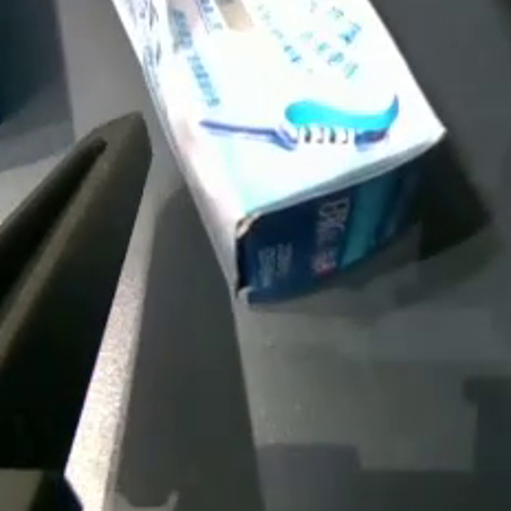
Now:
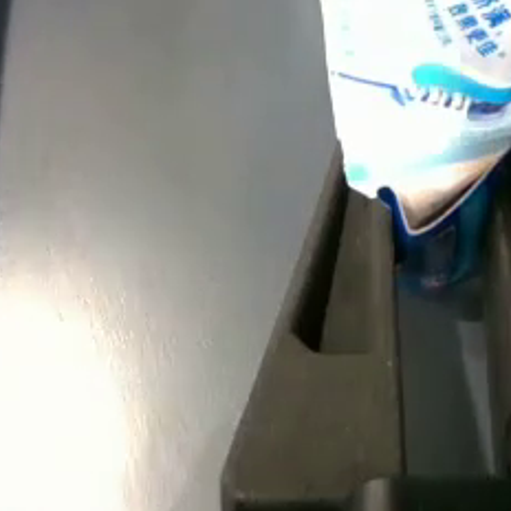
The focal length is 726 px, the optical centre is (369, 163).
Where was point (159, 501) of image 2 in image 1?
hidden
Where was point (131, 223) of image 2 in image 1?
hidden
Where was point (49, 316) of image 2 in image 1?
hidden
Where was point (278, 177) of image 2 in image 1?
out of view
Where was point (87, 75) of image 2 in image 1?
out of view
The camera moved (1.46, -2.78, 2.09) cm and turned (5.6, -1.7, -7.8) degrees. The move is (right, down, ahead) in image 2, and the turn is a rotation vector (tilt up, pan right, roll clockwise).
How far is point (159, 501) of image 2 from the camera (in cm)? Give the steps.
In image 1: hidden, so can't triangulate
Estimated depth ≈ 11.6 cm
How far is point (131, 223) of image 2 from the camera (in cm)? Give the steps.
In image 1: hidden, so can't triangulate
Estimated depth ≈ 13.8 cm
